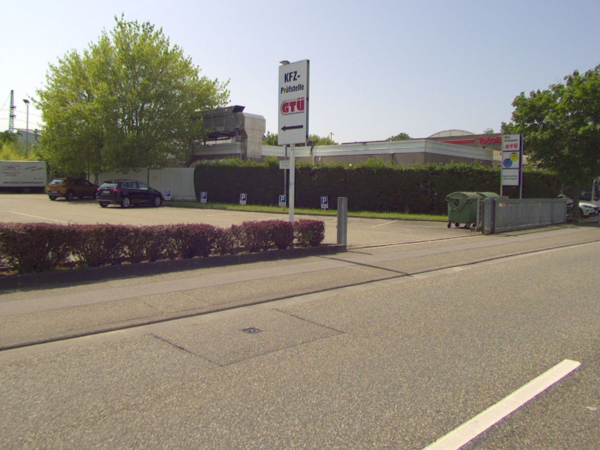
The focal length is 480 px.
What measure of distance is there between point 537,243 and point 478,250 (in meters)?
3.82

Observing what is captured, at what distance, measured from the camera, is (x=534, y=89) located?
29.1 metres

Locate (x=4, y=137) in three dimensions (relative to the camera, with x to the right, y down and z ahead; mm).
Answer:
(-36489, -10251, 55517)

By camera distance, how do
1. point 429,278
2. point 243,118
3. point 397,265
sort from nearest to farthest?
point 429,278
point 397,265
point 243,118

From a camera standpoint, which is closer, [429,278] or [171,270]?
[171,270]

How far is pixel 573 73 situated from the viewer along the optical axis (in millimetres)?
27171

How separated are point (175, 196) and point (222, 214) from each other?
10.8 m

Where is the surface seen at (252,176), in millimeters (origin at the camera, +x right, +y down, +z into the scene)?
(-3056, -2987, 30697)

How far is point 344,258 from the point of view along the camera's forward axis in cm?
1056

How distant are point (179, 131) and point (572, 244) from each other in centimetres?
2362

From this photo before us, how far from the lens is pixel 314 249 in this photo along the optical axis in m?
11.0

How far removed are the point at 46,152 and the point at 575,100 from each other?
33625 mm

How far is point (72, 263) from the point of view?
721 cm

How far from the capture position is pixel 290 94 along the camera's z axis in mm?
11002

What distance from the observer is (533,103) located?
27.1m

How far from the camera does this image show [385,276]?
29.8ft

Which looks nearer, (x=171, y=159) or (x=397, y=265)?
(x=397, y=265)

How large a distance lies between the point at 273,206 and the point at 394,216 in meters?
7.90

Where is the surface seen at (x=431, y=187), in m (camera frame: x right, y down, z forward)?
(7.21, -2.04, 27.49)

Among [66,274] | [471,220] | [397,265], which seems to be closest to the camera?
[66,274]

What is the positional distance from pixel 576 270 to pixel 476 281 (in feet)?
10.3

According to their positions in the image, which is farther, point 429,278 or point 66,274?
point 429,278

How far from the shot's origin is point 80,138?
100 ft
